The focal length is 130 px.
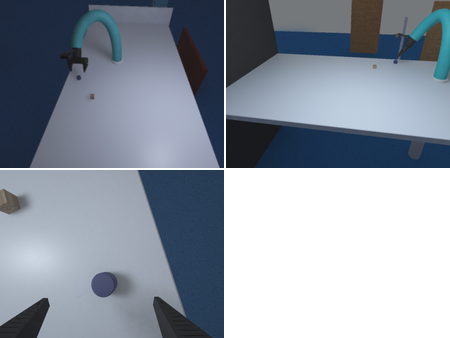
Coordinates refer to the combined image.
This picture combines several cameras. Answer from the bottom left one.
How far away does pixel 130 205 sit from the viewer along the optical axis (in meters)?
0.186

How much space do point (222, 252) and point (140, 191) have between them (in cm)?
85.8

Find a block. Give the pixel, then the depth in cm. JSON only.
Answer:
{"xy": [8, 202], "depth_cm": 20.2}

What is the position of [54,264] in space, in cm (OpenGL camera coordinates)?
(-8.7, -1.6, -20.2)

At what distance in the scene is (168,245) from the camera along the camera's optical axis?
84.5cm

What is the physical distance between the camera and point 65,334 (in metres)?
0.190

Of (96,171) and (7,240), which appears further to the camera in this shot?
(7,240)

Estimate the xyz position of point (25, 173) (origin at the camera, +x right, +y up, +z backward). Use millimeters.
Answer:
(-146, 135, -226)

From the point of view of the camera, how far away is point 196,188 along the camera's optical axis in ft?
2.753

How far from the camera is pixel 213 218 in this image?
80.8 centimetres

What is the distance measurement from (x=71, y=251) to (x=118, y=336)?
0.133 m

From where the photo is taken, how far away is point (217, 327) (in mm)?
761

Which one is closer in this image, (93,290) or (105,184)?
(93,290)

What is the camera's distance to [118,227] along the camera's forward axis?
188mm

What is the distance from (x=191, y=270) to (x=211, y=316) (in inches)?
11.07

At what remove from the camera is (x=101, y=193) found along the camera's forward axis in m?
0.196

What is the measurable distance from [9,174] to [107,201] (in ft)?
0.614

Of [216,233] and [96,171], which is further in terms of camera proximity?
[216,233]

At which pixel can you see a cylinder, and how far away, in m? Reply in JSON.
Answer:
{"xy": [104, 284], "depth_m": 0.163}
